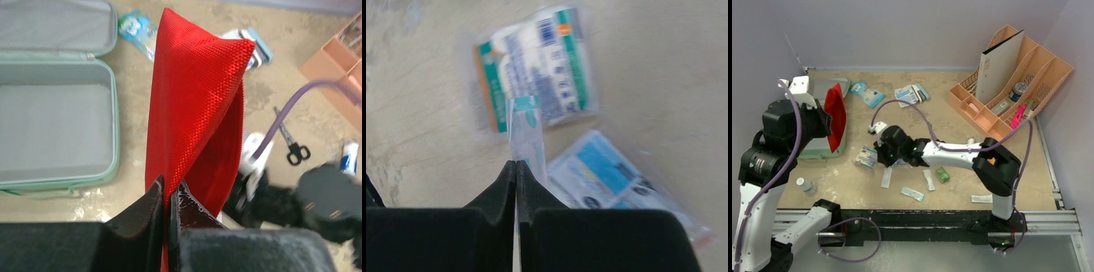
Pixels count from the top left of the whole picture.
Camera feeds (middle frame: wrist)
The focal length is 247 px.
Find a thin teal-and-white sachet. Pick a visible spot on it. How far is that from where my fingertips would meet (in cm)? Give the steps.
Where the fingertips would meet: at (516, 165), depth ≈ 15.0 cm
Thin teal-and-white sachet: at (525, 122), depth ≈ 14.8 cm
Forward = object depth - fingertip depth = 14.8 - 15.0 = -0.2 cm
Right of the fingertips ≈ 0.5 cm
Down from the fingertips ≈ -2.6 cm
Straight-line distance = sqrt(forward^2 + right^2 + down^2) = sqrt((-0.2)^2 + 0.5^2 + (-2.6)^2) = 2.7 cm
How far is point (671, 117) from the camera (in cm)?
18.5
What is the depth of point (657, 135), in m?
0.19
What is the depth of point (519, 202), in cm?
8.7
